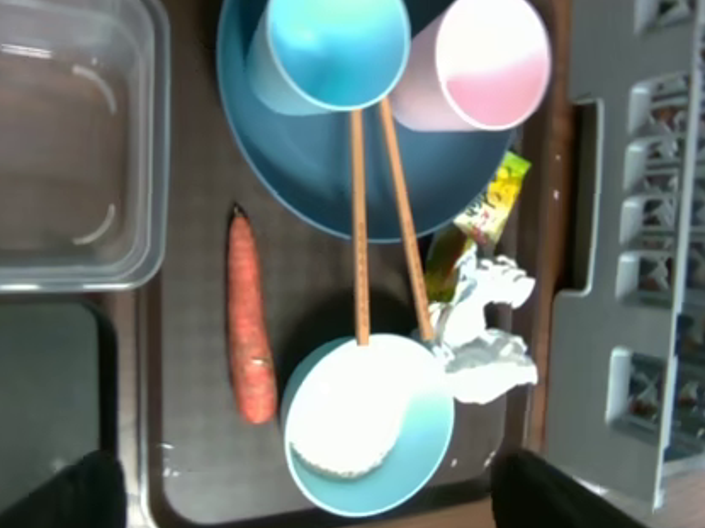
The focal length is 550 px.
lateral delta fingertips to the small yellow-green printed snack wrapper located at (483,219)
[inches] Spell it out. Right five inches.
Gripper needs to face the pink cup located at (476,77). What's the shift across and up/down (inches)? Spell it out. Right four inches, then up one inch.
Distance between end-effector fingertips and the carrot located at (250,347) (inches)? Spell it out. Ten inches.
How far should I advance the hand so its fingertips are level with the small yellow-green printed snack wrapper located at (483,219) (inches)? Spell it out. Twelve inches.
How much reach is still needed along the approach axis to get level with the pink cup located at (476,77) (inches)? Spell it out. Eleven inches.
